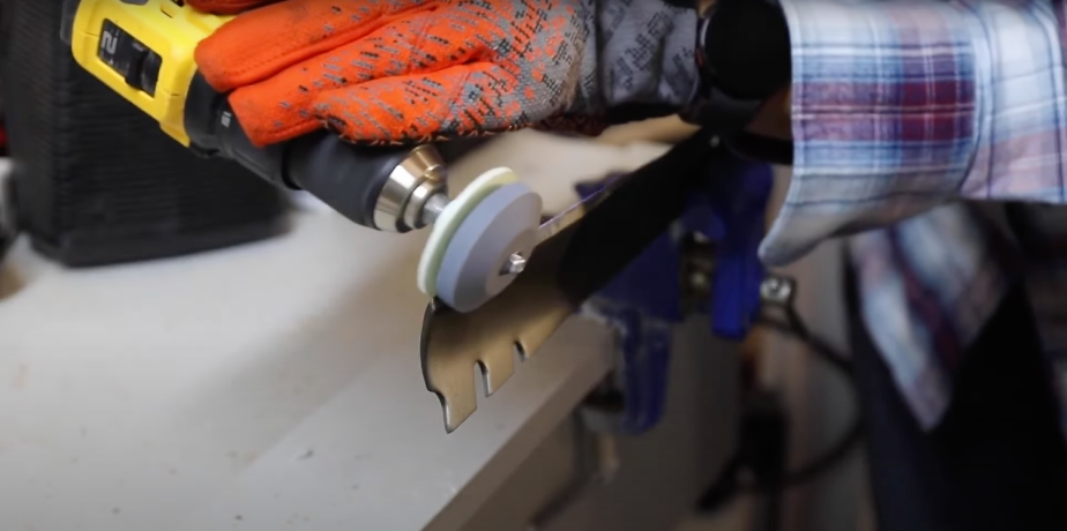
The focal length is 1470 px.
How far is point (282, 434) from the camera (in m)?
0.88
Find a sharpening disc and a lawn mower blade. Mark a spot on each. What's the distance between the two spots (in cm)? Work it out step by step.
Sharpening disc: at (454, 224), depth ≈ 68.7 cm
Lawn mower blade: at (557, 277), depth ≈ 80.1 cm
Difference in the image plane ≈ 5.6 cm
Depth difference = 80.1 - 68.7 = 11.4 cm
Distance = √(difference in the image plane² + depth difference²) = √(5.6² + 11.4²) = 12.7 cm
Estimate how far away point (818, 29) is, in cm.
83.5
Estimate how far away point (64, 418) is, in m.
0.89
